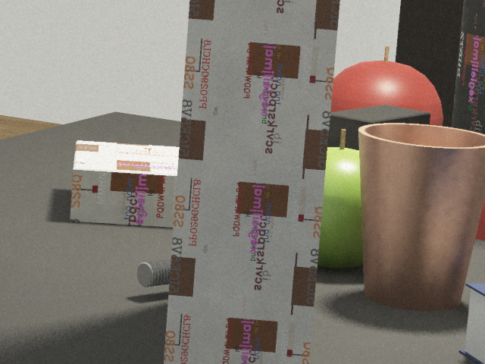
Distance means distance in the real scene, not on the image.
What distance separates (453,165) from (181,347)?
0.239 m

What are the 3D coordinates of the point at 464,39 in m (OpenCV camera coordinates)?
(0.125, -0.081, 1.138)

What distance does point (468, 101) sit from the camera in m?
1.132

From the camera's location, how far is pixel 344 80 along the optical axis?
1.280 meters

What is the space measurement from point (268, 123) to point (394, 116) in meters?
0.447

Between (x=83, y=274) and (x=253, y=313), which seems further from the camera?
(x=83, y=274)

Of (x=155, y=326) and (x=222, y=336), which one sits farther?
(x=155, y=326)

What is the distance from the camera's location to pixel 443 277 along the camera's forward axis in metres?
0.960

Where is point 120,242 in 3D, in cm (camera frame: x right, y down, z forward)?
(-6.4, 3.2, 105.7)

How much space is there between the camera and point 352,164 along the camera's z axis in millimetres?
1014

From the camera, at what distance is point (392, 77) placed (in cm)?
127.1

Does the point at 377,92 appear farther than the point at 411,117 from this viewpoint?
Yes

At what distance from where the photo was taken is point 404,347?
895 mm

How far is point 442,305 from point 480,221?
17.4cm

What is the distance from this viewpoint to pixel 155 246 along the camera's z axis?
105.5cm

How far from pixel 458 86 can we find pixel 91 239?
235 millimetres

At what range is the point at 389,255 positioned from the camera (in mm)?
959
